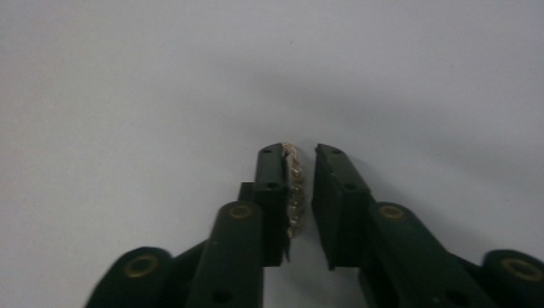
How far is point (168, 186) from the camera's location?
0.391 feet

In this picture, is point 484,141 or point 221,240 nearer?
point 221,240

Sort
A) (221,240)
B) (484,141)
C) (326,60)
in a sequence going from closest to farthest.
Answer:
(221,240)
(484,141)
(326,60)

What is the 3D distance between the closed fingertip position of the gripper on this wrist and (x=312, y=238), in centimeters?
2.5

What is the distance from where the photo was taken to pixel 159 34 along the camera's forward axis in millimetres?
148

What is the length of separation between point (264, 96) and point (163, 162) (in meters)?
0.05

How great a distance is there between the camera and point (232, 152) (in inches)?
4.79

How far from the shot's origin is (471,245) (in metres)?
0.10

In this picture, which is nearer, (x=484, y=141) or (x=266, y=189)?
(x=266, y=189)

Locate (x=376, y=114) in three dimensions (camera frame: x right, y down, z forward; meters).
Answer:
(0.046, -0.017, 0.121)

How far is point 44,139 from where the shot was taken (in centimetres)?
13.3

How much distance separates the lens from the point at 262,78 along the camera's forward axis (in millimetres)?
133

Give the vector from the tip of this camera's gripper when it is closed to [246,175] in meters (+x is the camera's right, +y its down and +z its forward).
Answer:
(-0.019, 0.000, 0.005)

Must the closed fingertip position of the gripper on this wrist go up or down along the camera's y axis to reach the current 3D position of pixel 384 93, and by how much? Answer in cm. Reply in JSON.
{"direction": "up", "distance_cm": 3.6}

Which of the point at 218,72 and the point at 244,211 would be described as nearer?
the point at 244,211

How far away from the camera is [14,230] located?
0.391 feet

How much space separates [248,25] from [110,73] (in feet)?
0.25

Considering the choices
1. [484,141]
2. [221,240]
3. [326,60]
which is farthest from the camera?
[326,60]

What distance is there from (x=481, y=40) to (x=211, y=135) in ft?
0.44

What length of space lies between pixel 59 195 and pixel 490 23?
0.702 feet

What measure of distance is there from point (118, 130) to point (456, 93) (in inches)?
6.07

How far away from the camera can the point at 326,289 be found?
0.330ft

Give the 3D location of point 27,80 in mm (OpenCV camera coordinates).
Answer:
(-128, -39, 146)

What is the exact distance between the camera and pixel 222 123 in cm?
12.7

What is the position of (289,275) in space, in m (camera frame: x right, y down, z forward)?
(0.007, 0.045, 0.103)

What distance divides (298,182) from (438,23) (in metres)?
0.11

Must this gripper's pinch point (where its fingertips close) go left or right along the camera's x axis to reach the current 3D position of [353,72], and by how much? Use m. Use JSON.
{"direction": "right", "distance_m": 0.029}
